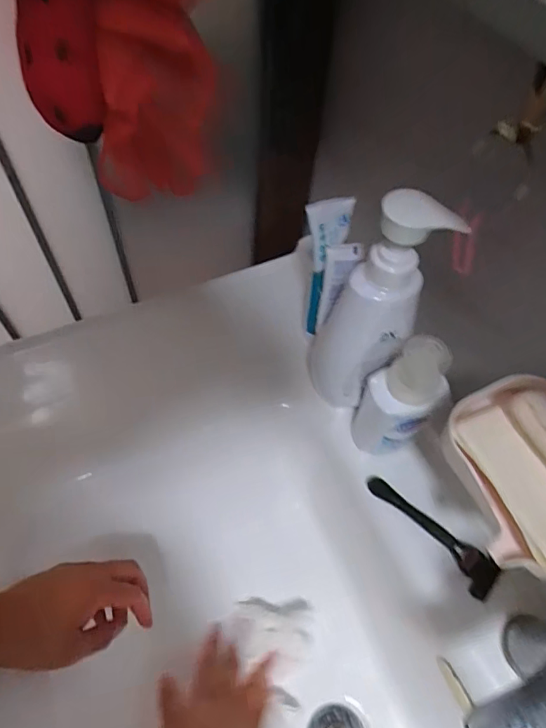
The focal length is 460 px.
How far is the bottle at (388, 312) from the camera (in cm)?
41.7
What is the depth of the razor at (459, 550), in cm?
43.2
